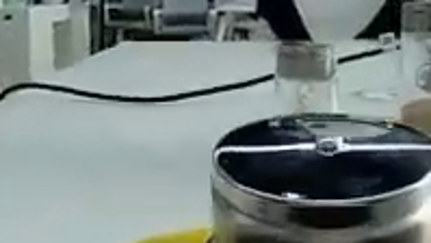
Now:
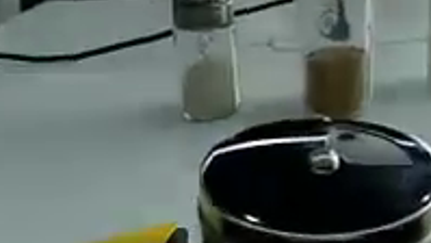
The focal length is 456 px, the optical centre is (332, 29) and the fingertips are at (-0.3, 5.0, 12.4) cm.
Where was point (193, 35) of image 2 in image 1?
[293, 85]
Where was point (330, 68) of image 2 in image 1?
[424, 119]
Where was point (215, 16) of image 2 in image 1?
[318, 68]
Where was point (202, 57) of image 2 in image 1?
[300, 107]
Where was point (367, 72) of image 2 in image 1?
out of view
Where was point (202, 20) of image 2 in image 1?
[304, 71]
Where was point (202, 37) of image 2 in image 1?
[302, 88]
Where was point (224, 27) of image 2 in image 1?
[326, 78]
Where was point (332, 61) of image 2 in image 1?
[427, 113]
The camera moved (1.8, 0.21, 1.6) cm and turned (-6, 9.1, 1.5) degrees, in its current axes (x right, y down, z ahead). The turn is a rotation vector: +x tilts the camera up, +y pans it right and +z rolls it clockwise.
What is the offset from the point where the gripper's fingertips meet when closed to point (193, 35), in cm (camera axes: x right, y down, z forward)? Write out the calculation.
In image 1: (293, 85)
Lens distortion: too large to triangulate
Estimated depth ≈ 30.1 cm
Right of the camera ≈ -9.5 cm
Down from the camera ≈ 0.4 cm
Offset = (right, down, depth) − fingertips = (-9.5, 0.4, 30.1) − (-0.3, 5.0, 12.4) = (-9.2, -4.6, 17.7) cm
Between the fingers? no
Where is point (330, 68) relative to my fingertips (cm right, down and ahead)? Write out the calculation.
In image 1: (424, 119)
Lens distortion: too large to triangulate
Estimated depth ≈ 31.5 cm
Right of the camera = (x − centre x) × depth / focal length = (330 − 332) × 31.5 / 456 = -0.1 cm
Down from the camera = (y − centre y) × depth / focal length = (68 − 29) × 31.5 / 456 = 2.7 cm
Offset = (right, down, depth) − fingertips = (-0.1, 2.7, 31.5) − (-0.3, 5.0, 12.4) = (0.2, -2.3, 19.1) cm
Between the fingers? no
